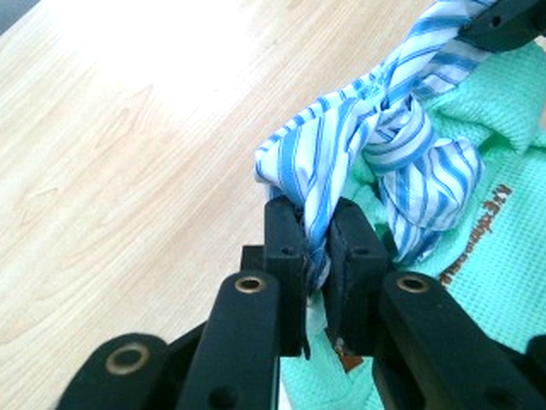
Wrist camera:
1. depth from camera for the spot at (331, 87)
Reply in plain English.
I'd say 239 millimetres.
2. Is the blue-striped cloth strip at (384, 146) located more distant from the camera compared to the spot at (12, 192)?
nope
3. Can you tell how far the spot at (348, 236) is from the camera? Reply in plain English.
About 81 millimetres.
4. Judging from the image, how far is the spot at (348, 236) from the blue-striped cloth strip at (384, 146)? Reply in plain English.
About 39 millimetres.
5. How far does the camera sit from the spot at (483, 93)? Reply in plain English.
Approximately 126 millimetres.
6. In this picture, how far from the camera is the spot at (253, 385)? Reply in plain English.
It's roughly 48 millimetres from the lens.
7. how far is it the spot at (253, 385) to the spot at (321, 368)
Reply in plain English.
Approximately 118 millimetres.
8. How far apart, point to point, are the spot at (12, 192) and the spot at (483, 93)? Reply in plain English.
They're about 284 millimetres apart.
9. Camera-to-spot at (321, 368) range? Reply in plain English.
That's 154 millimetres.
